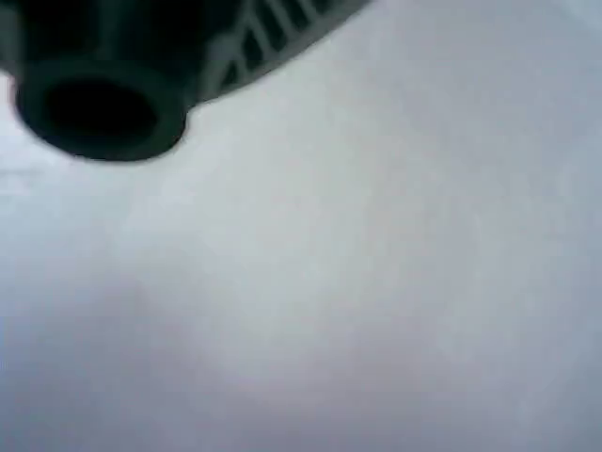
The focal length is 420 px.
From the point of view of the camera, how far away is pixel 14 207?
0.18 metres

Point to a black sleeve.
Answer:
(99, 107)

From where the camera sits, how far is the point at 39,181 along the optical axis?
0.17 metres

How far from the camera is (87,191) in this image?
0.17 m

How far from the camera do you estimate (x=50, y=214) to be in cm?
17.9

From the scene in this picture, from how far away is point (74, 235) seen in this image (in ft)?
0.60

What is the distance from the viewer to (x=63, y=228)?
18.1cm

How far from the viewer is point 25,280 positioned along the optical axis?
0.19m
